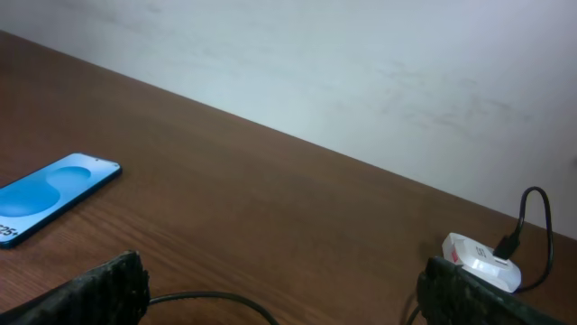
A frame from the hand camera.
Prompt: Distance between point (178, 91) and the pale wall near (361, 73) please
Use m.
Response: 0.432

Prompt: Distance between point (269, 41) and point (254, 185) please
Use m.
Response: 0.315

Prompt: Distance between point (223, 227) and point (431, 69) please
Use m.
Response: 0.450

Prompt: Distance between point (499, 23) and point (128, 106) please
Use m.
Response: 0.685

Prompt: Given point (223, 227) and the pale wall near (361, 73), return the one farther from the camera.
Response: pale wall near (361, 73)

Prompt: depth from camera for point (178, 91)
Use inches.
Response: 27.8

